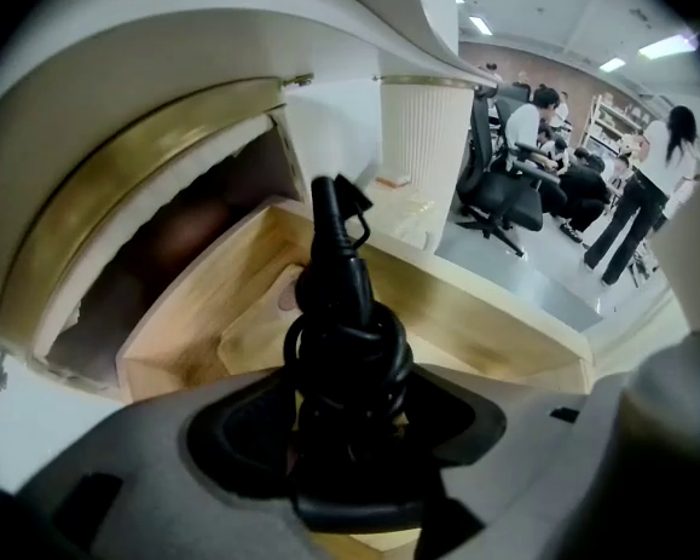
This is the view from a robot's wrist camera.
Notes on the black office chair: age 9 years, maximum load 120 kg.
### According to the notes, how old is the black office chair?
The notes say the black office chair is 9 years old.

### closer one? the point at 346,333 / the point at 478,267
The point at 346,333, I think.

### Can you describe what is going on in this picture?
A wide-angle view from a gripper shows a bundled black cable in its jaws next to a pale cabinet with gold trim, while several people sit, crouch and stand in a bright room in the background.

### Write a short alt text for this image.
A gripper holds a coiled black cord near a cabinet, with people in the room behind.

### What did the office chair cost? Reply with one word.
Unknown

